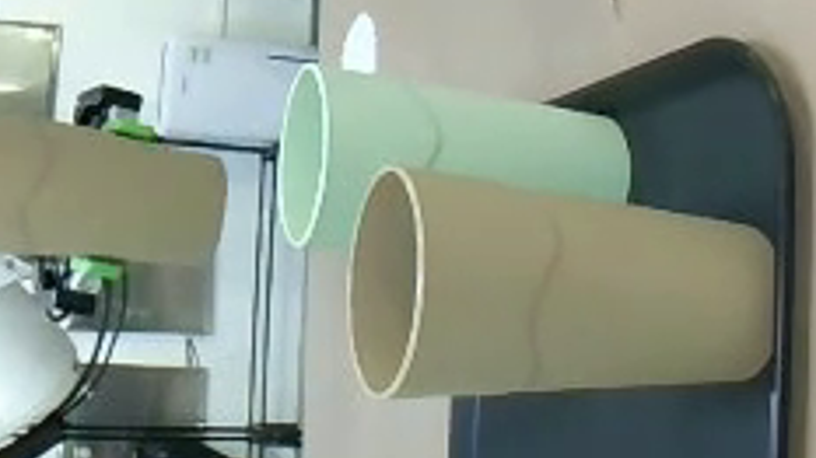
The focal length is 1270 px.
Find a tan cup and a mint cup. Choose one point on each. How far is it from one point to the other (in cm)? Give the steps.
Tan cup: pixel (488, 288), depth ~ 43.2 cm
Mint cup: pixel (358, 127), depth ~ 54.6 cm
Offset across the image ~ 9.3 cm
Depth offset = 54.6 - 43.2 = 11.4 cm
Distance = sqrt(offset across the image**2 + depth offset**2) = sqrt(9.3**2 + 11.4**2) = 14.7 cm
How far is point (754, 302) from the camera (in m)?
0.485
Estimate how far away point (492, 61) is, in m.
0.785
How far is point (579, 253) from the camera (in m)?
0.450
